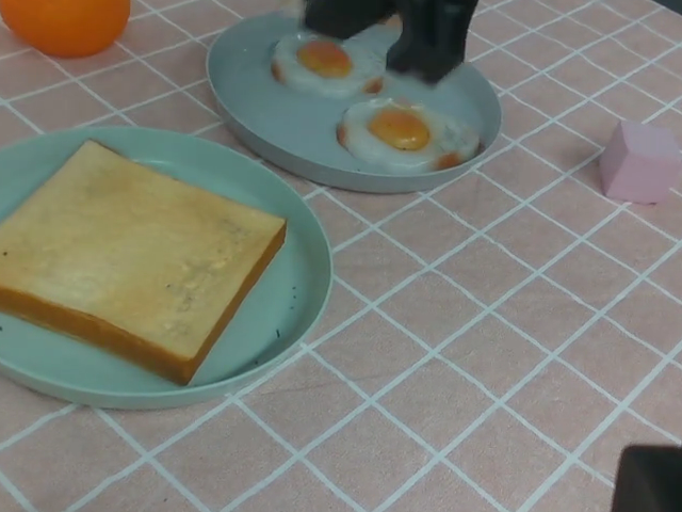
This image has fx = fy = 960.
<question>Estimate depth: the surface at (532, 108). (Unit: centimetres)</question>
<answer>67.3 cm</answer>
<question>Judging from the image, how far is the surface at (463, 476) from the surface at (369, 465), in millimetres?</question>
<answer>41 mm</answer>
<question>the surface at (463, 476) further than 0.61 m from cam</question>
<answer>no</answer>
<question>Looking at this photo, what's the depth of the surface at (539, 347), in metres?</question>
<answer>0.489 m</answer>
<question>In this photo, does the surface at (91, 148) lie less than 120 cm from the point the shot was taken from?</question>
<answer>yes</answer>
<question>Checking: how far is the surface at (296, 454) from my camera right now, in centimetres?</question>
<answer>39.8 cm</answer>
